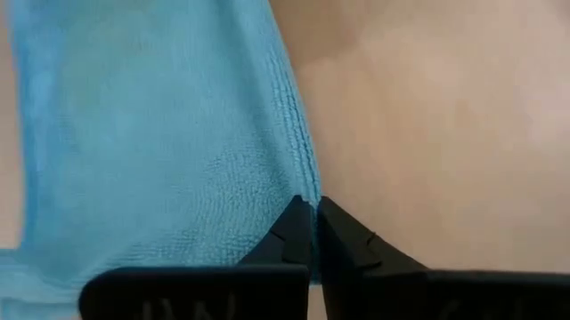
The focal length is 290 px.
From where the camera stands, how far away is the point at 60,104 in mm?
155

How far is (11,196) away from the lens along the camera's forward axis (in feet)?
0.49

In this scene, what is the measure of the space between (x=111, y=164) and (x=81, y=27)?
0.09m

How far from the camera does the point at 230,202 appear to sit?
0.415ft

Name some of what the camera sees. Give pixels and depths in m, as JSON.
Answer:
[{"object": "towel", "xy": [160, 152], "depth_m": 0.140}]

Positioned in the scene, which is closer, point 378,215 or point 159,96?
point 378,215

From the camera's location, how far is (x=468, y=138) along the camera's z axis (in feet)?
0.40

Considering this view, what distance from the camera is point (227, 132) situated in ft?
0.44

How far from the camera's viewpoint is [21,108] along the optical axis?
0.521ft

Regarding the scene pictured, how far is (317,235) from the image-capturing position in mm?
90

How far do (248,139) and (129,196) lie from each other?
64 millimetres

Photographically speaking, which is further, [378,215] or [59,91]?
[59,91]

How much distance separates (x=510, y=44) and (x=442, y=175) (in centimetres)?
7.1

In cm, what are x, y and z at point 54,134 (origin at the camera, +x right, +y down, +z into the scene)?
(-12.3, -1.5, 15.1)

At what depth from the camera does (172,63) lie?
151mm

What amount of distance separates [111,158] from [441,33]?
0.17 meters

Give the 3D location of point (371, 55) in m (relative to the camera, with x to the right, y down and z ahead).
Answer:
(0.041, -0.052, 0.139)
